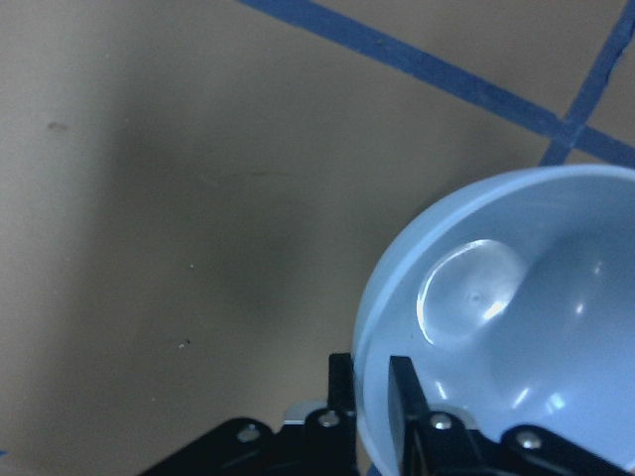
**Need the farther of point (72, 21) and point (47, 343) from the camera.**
That would be point (47, 343).

